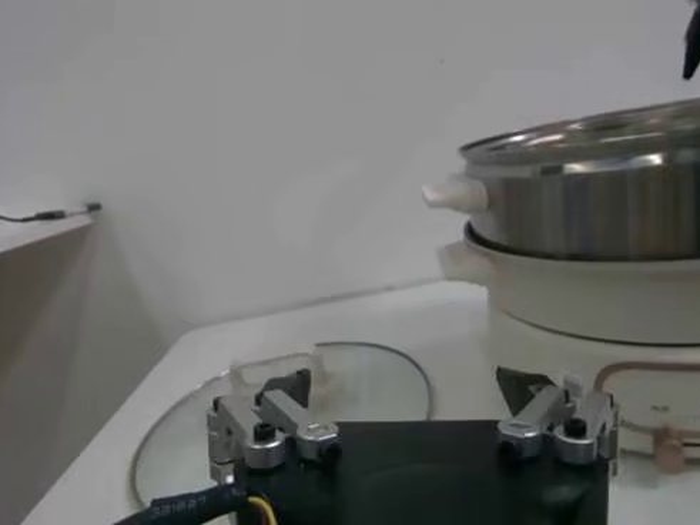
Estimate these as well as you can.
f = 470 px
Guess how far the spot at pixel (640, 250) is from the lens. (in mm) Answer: Approximately 261 millimeters.
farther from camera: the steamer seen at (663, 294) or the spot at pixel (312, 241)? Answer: The spot at pixel (312, 241).
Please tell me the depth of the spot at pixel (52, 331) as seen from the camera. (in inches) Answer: Approximately 31.2 inches.
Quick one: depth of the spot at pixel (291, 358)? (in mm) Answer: Approximately 465 millimeters.
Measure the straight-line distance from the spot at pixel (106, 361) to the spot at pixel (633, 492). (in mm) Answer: Approximately 784 millimeters.
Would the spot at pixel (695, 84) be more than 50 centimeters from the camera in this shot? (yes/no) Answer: Yes.
